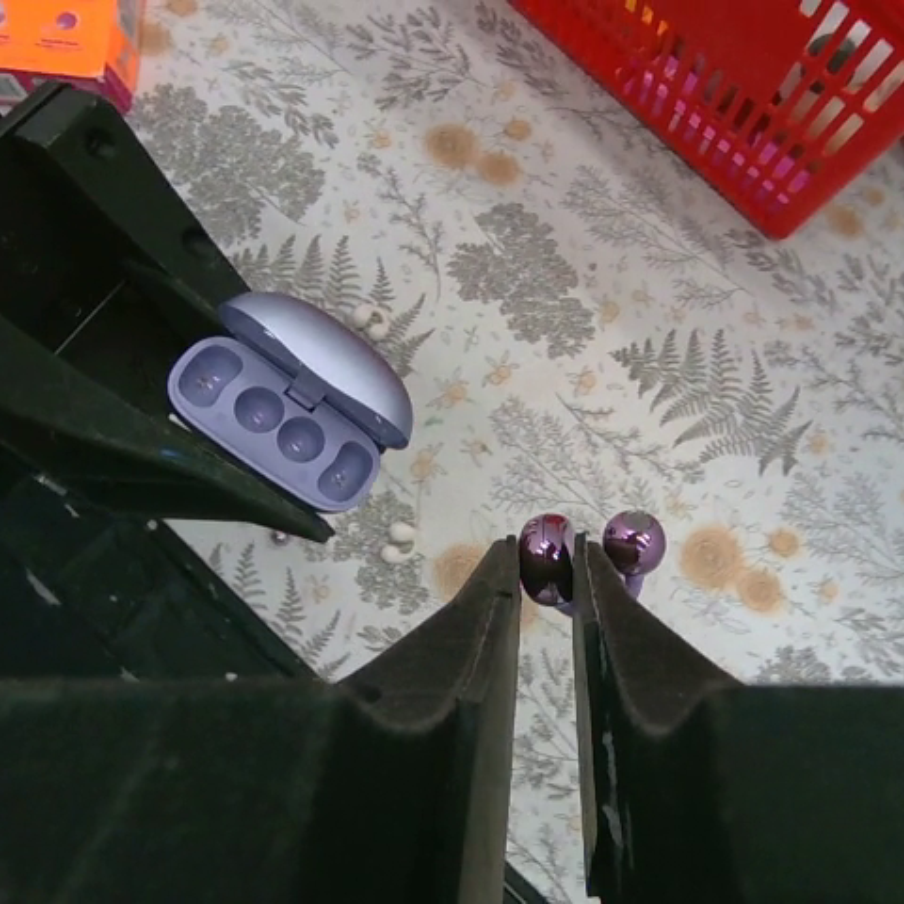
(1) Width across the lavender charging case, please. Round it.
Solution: Measured across, the lavender charging case comes to 2 inches.
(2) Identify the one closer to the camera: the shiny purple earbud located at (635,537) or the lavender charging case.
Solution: Comparing how far the shiny purple earbud located at (635,537) and the lavender charging case are from the camera, the nearer is the shiny purple earbud.
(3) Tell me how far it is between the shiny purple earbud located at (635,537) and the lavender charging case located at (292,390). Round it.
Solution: The straight-line distance between the shiny purple earbud located at (635,537) and the lavender charging case located at (292,390) is 5 inches.
